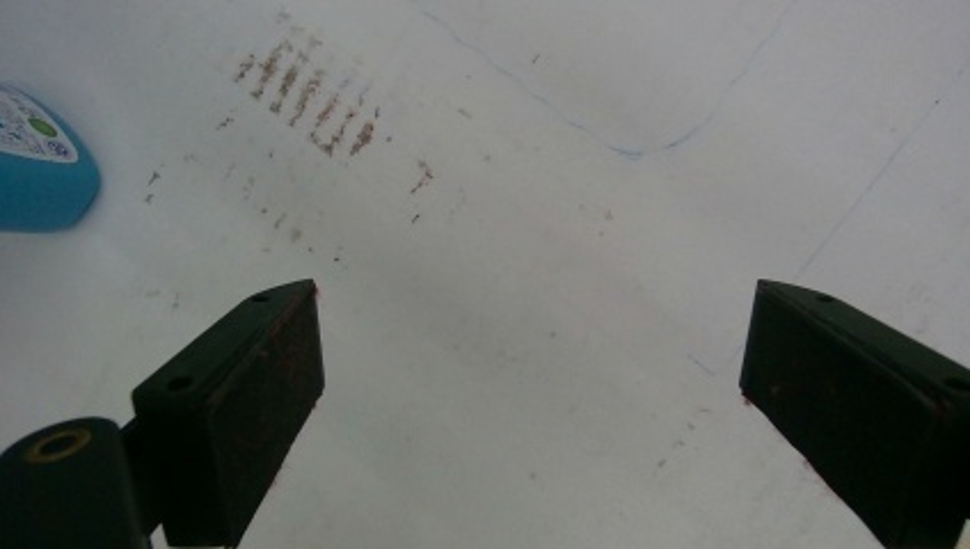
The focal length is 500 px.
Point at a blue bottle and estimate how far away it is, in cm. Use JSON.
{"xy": [49, 168], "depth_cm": 21.4}
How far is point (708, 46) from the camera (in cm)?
21.3
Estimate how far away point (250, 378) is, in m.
0.069
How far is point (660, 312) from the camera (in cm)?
21.7
